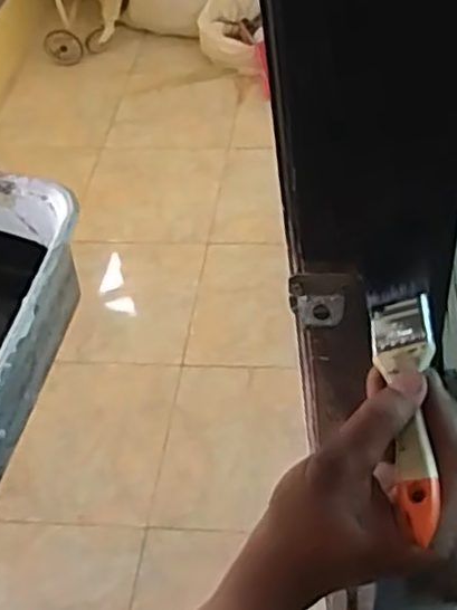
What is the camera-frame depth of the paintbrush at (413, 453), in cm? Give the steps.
Edges: (397, 284), (421, 547)
Real size across the view ≈ 14.0 cm
Apparent size = √((421 - 397)² + (547 - 284)²) = 264 px
Focal length ≈ 730 px
Depth = focal length · real size / apparent size = 730 · 14.0 / 264 = 38.7 cm
